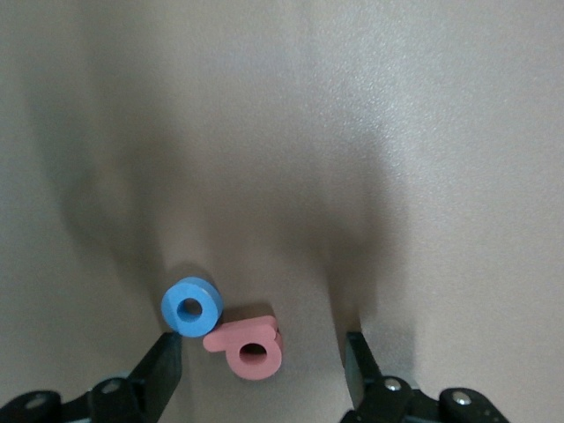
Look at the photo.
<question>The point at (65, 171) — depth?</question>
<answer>Approx. 14.5 cm.</answer>
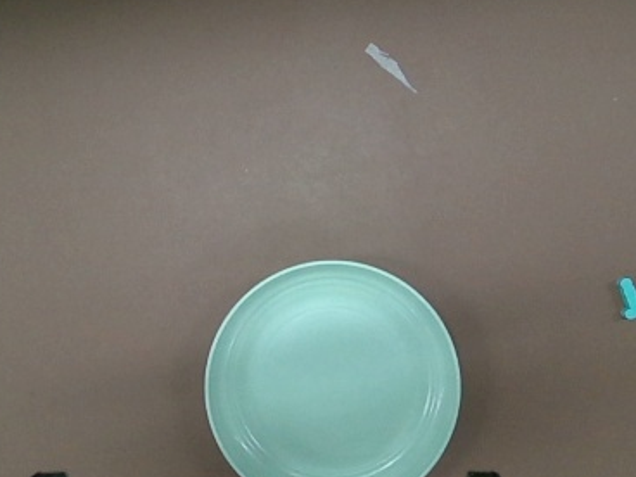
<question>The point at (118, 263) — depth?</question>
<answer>Approx. 54.6 cm.</answer>
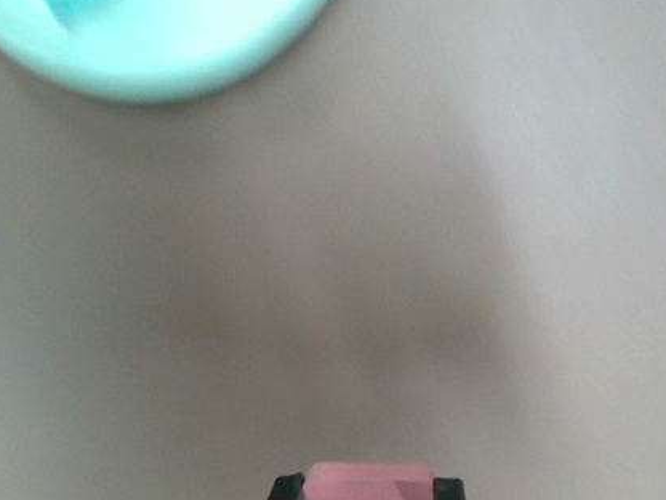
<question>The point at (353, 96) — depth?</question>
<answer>Approx. 27.5 cm.</answer>
